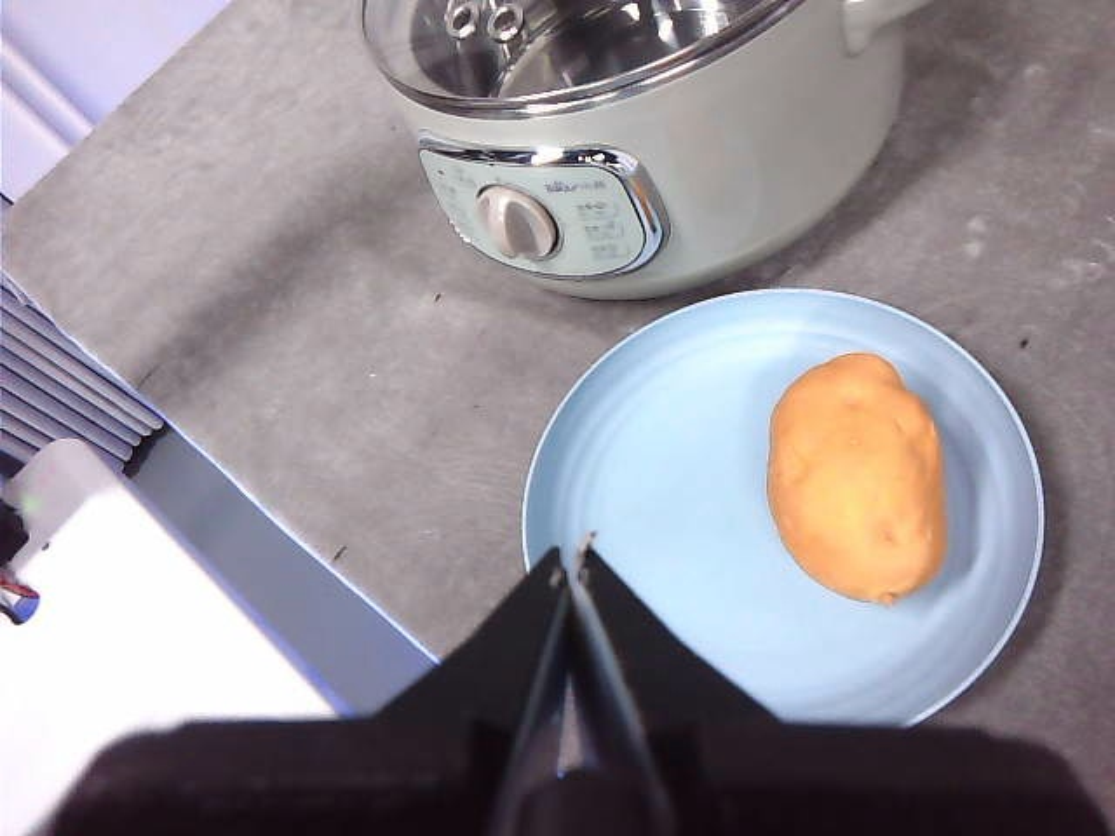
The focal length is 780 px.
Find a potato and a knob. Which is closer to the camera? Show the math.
Potato: pixel (858, 462), depth ≈ 27.0 cm
Knob: pixel (520, 225), depth ≈ 34.6 cm
Compare the depths: 27.0 < 34.6
Answer: potato
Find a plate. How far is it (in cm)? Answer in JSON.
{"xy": [648, 462], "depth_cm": 35.9}
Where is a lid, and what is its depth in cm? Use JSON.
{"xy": [540, 77], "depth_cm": 45.0}
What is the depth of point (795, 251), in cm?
39.7
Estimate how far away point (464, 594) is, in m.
0.361
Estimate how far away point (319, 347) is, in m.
0.476
